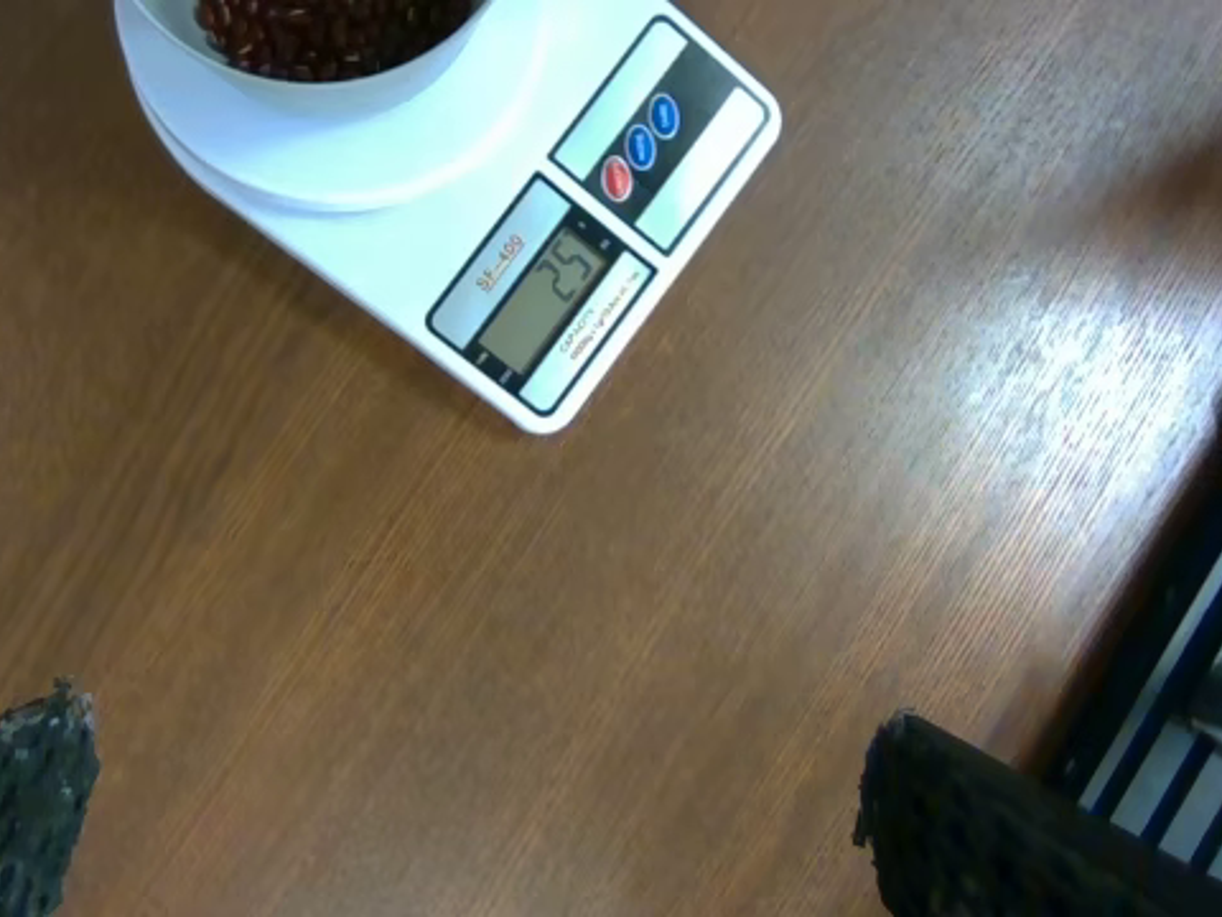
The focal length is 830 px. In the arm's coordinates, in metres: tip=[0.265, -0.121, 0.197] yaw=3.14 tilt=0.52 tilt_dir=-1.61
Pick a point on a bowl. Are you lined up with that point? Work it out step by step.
Bowl: pixel (357, 98)
Spot straight below the gripper: (476, 587)
Gap right in the picture: about -0.036 m
Gap up in the picture: about 0.147 m
Picture right, in the arm's axes = (cos(yaw), sin(yaw)) = (cos(3.14), sin(3.14)) = (-1.000, 0.002)
Picture up, in the arm's axes = (-sin(yaw), cos(yaw)) = (-0.002, -1.000)
Move = gap right * picture right + gap up * picture up = -0.036 * (-1.000, 0.002) + 0.147 * (-0.002, -1.000) = (0.036, -0.147) m
Goal = tip + move = (0.265, -0.121) + (0.036, -0.147) = (0.301, -0.268) m
Distance to move = sqrt(0.036^2 + (-0.147)^2) = 0.151 m
Lined up (within 0.02 m)? 0.151 >= 0.02, so no
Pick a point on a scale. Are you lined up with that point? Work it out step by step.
Scale: pixel (500, 207)
Spot straight below the gripper: (476, 587)
Gap right in the picture: about 0.007 m
Gap up in the picture: about 0.133 m
Picture right, in the arm's axes = (cos(yaw), sin(yaw)) = (cos(3.14), sin(3.14)) = (-1.000, 0.002)
Picture up, in the arm's axes = (-sin(yaw), cos(yaw)) = (-0.002, -1.000)
Move = gap right * picture right + gap up * picture up = 0.007 * (-1.000, 0.002) + 0.133 * (-0.002, -1.000) = (-0.007, -0.133) m
Goal = tip + move = (0.265, -0.121) + (-0.007, -0.133) = (0.258, -0.254) m
Distance to move = sqrt((-0.007)^2 + (-0.133)^2) = 0.133 m
Lined up (within 0.02 m)? 0.133 >= 0.02, so no
